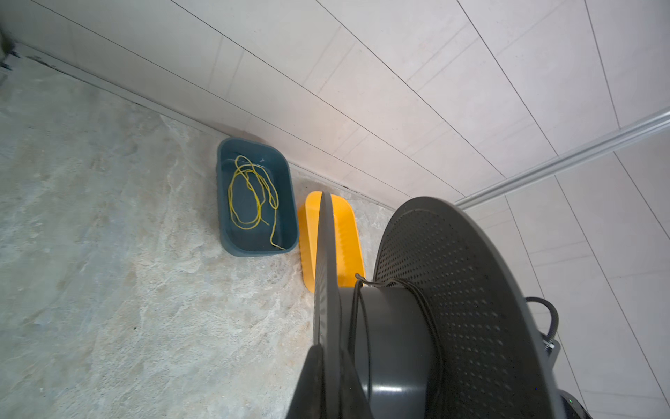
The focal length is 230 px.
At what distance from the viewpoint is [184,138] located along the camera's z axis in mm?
504

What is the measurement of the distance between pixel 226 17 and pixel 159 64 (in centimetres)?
16.6

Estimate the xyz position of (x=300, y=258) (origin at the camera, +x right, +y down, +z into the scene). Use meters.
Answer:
(-0.057, 0.083, 0.579)

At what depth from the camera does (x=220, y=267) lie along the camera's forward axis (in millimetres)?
459

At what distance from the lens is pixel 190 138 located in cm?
51.3

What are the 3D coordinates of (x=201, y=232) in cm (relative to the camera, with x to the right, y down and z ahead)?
(-23.9, 1.6, 46.1)

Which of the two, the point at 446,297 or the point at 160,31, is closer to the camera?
the point at 446,297

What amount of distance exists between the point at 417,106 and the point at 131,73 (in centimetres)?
60.2

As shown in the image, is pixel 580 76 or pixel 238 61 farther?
pixel 580 76

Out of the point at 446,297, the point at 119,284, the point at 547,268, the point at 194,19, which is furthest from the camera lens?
the point at 547,268

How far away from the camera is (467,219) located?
0.344 feet

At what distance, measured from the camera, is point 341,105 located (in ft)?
1.76

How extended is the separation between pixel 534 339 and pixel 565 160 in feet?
3.00

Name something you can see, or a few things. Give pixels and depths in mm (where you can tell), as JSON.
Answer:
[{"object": "dark blue bin", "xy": [253, 241], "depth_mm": 513}, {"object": "thin black cable", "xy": [355, 307]}, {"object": "thin yellow-green cord", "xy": [250, 196]}]

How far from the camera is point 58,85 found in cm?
40.3

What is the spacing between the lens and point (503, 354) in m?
0.08

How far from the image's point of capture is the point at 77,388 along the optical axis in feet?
0.99

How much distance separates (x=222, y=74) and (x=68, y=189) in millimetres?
318
